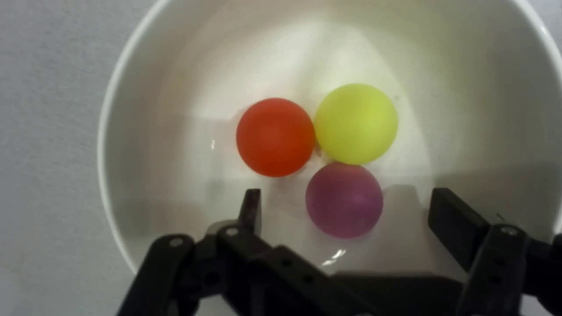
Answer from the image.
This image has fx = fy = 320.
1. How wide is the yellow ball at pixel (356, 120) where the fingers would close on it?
3.8 cm
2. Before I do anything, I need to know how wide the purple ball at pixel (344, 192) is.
3.7 cm
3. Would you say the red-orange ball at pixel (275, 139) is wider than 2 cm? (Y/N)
Y
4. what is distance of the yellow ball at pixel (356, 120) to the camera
14.3 cm
